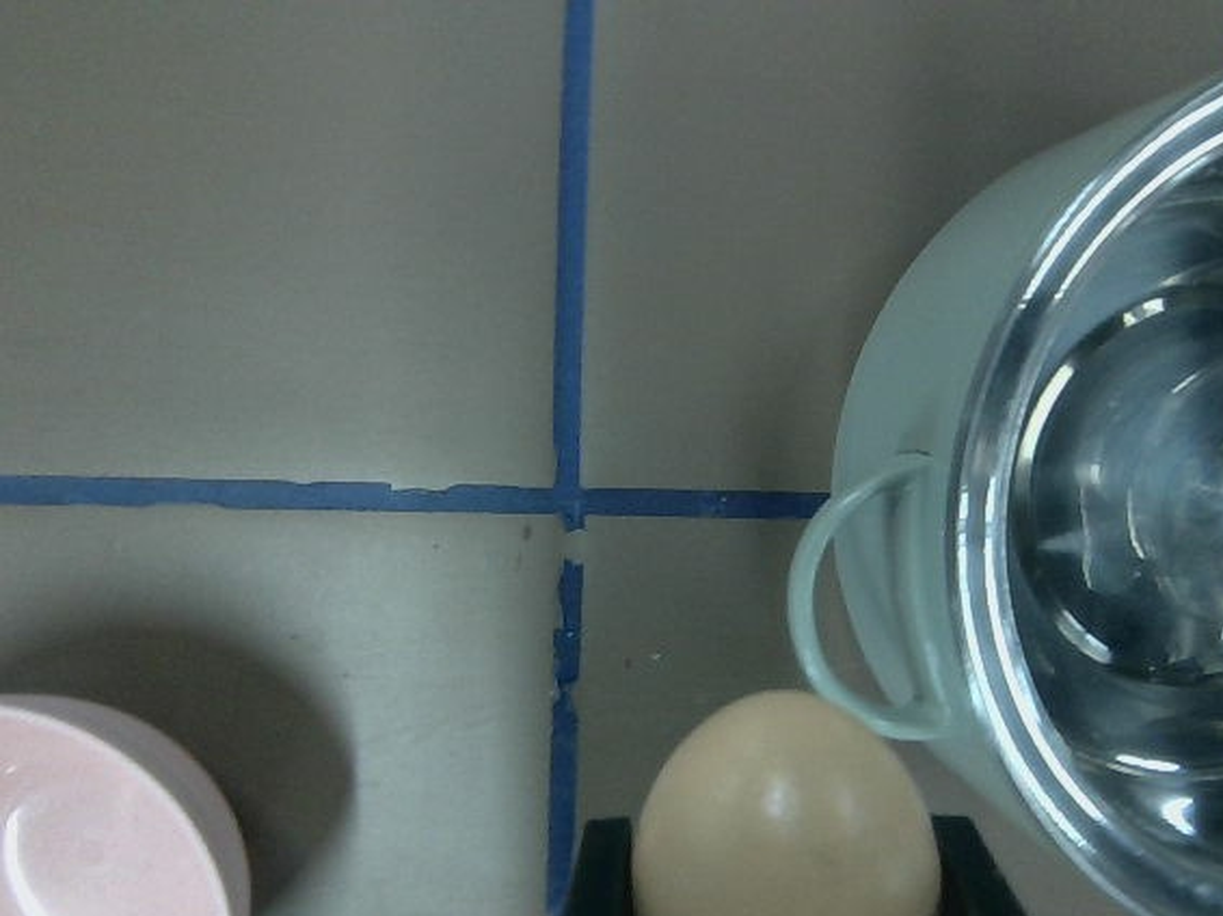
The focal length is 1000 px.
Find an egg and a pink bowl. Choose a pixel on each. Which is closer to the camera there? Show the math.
Egg: pixel (785, 847), depth ≈ 12.8 cm
Pink bowl: pixel (122, 852), depth ≈ 35.3 cm
Depths: 12.8 < 35.3
Answer: egg
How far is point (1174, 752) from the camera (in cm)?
34.0
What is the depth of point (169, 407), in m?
0.347
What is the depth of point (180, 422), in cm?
34.8
